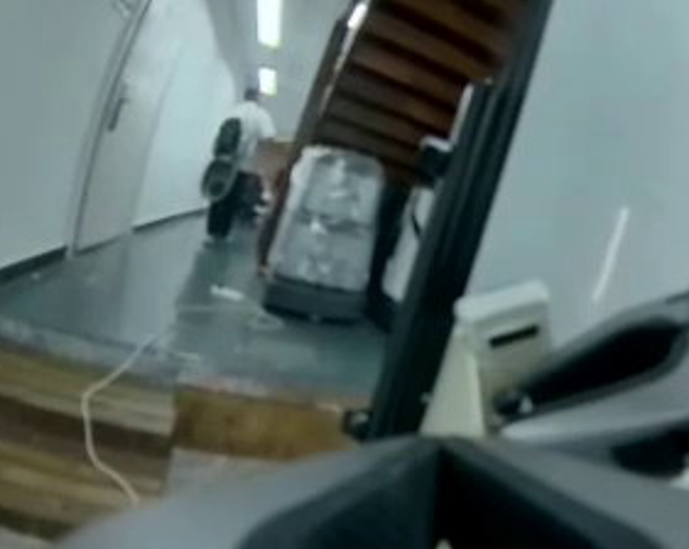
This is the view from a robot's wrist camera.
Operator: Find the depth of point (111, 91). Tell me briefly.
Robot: The depth of point (111, 91) is 2.02 m.
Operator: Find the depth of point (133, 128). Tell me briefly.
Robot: The depth of point (133, 128) is 2.49 m.
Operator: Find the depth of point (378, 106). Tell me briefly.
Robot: The depth of point (378, 106) is 2.64 m.
